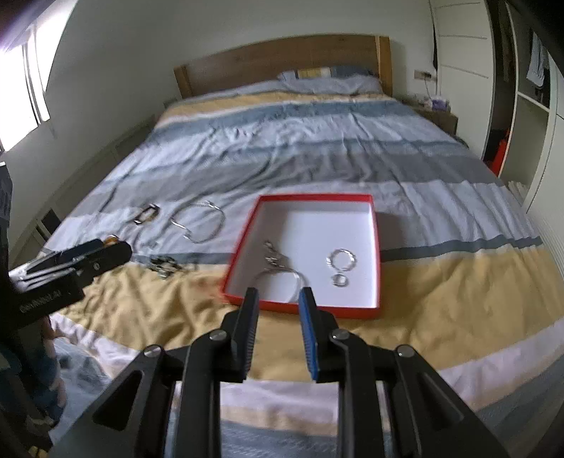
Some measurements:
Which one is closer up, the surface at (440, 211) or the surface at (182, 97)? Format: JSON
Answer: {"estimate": "surface at (440, 211)"}
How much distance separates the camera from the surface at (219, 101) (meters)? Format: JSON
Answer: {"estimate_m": 1.300}
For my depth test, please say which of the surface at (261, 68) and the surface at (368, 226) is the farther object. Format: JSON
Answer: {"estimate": "surface at (261, 68)"}
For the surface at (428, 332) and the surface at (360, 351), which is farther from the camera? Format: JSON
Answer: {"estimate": "surface at (428, 332)"}
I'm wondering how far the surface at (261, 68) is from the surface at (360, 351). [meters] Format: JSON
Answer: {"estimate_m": 1.915}
